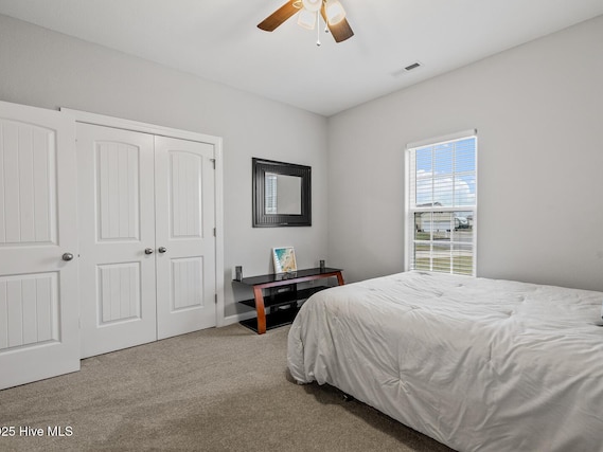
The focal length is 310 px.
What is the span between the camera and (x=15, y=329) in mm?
2342

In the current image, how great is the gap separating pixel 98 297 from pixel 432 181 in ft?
11.7

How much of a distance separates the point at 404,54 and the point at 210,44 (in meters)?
1.80

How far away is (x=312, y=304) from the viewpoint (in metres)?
2.24

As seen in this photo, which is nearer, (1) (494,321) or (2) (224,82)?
(1) (494,321)

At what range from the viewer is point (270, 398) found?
2.07m

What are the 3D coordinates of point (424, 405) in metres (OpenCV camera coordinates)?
(0.63, 0.92, 1.54)

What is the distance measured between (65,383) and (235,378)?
1.24 metres

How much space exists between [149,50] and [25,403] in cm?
295

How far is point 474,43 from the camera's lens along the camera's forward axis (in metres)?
2.69

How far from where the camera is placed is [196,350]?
290 cm

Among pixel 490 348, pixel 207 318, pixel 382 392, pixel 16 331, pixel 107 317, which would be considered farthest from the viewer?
pixel 207 318

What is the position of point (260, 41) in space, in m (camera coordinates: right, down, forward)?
(-0.36, -1.63, 2.75)

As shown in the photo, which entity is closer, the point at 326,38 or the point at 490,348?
the point at 490,348

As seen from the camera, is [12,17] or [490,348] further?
[12,17]

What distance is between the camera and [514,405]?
1.24 meters

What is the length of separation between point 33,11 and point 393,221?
3.80m

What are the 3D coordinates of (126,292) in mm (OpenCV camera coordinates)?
(-1649, 631, 2993)

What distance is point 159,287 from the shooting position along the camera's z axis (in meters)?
3.18

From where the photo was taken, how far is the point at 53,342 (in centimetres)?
248

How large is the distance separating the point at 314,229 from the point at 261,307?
159 centimetres

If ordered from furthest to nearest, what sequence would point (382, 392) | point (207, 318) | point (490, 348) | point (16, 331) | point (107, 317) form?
point (207, 318), point (107, 317), point (16, 331), point (382, 392), point (490, 348)

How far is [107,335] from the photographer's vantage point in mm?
2885
